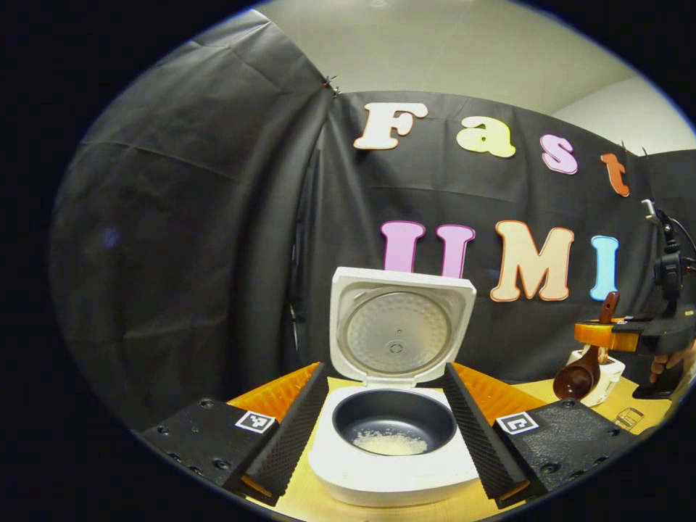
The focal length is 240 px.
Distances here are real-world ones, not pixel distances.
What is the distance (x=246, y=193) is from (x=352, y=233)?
38.6cm

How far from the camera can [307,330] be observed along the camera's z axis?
0.780 metres

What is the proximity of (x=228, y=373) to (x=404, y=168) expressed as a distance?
0.913 metres

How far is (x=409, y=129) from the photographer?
0.738m

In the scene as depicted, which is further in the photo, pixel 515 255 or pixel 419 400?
pixel 515 255

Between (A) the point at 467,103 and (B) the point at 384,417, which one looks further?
(A) the point at 467,103

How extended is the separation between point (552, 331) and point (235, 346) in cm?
103.7

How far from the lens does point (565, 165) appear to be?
1.662 feet

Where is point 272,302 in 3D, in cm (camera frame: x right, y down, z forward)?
(-23.7, 14.3, 68.1)

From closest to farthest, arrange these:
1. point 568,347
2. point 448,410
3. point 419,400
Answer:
point 448,410 → point 419,400 → point 568,347

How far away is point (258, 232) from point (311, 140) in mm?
448

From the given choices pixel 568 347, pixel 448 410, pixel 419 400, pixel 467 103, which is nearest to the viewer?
pixel 448 410

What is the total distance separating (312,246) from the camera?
77.1 centimetres

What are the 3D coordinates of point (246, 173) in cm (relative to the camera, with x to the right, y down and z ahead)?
(-27.2, -25.2, 52.2)

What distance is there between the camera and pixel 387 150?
763 mm

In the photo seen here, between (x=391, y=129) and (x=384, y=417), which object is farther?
(x=391, y=129)

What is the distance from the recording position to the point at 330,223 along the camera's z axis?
30.74 inches

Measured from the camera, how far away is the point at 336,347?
1.230 ft

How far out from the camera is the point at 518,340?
0.591 meters

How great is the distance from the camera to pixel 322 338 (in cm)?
76.2

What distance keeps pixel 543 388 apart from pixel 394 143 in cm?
111.1

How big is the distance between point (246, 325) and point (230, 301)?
0.372 ft

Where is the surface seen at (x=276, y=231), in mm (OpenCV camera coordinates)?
(-223, -102, 689)
